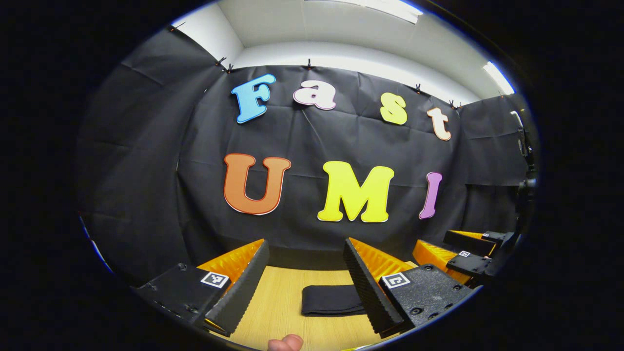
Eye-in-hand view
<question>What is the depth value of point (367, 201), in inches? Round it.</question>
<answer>25 inches.</answer>
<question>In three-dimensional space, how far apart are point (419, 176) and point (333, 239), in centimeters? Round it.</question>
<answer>That's roughly 55 centimeters.</answer>
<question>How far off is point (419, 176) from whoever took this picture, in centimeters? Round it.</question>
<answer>Depth: 66 centimeters.</answer>
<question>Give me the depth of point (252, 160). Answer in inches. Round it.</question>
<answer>Its depth is about 25 inches.</answer>
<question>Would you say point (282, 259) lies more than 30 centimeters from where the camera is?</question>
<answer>Yes</answer>
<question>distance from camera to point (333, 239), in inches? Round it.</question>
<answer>Approximately 25 inches.</answer>
